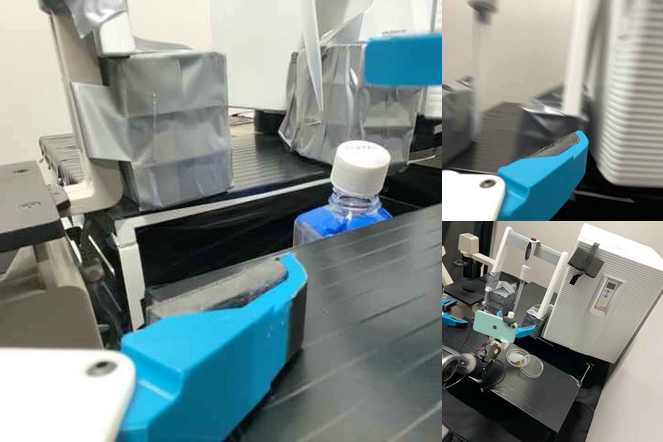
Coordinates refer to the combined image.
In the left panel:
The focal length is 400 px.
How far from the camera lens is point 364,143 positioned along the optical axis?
293 millimetres

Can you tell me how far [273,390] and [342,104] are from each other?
30.0cm

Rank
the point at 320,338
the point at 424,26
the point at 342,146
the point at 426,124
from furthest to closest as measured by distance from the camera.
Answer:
the point at 426,124
the point at 424,26
the point at 342,146
the point at 320,338

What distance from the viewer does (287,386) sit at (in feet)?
0.459

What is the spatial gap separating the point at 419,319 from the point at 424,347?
0.019 metres

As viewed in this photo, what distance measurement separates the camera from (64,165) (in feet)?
1.692

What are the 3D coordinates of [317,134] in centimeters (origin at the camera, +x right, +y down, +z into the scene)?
(9.9, -8.9, 40.5)

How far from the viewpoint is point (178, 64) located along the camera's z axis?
0.962 ft

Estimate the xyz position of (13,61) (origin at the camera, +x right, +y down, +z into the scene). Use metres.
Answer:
(-0.455, -0.351, 0.931)

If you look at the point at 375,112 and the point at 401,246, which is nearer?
the point at 401,246

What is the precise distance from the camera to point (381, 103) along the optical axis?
1.202 ft

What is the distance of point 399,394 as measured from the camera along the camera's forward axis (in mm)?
132

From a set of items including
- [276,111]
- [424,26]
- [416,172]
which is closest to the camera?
[424,26]

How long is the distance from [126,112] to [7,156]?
2.743 ft

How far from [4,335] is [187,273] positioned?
327mm

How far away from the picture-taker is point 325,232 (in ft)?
0.980

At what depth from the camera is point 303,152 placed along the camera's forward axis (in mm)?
437

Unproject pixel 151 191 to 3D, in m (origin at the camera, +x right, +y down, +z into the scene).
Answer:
(-0.052, -0.023, 0.309)

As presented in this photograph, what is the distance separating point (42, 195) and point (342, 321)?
22.1 centimetres

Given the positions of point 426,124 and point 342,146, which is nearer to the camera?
point 342,146

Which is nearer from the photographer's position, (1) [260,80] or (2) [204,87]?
(2) [204,87]

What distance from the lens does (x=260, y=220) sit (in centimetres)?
63.3
